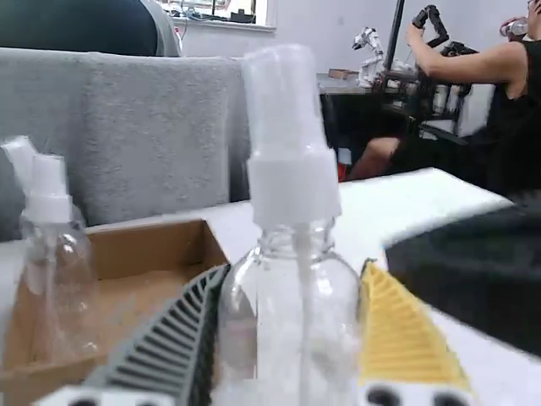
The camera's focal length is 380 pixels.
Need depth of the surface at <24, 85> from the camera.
39.4 cm
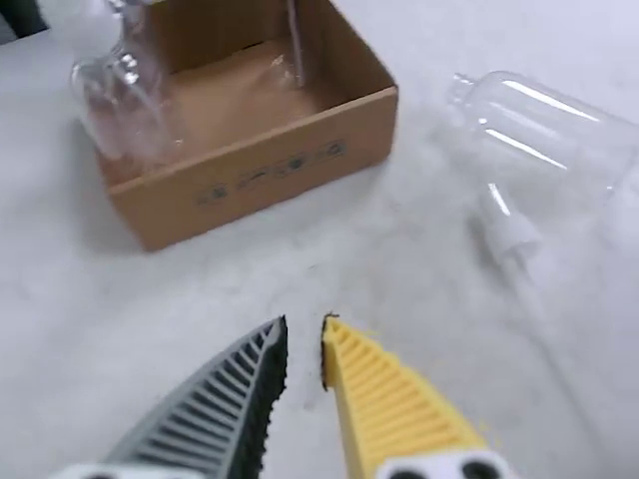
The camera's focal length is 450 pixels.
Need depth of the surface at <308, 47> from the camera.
32.8 cm
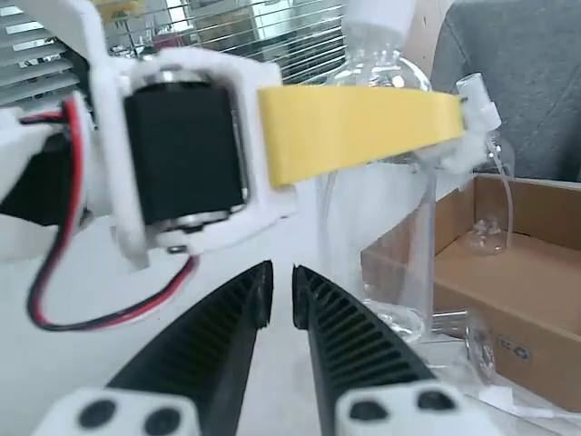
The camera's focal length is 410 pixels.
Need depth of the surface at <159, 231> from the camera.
9.4 cm
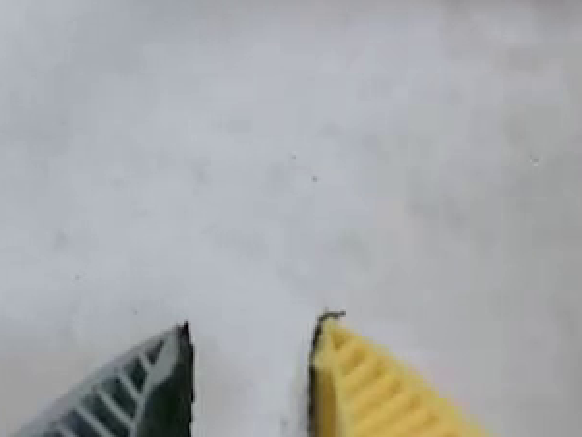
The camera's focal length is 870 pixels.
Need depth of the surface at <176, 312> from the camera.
18.3 cm
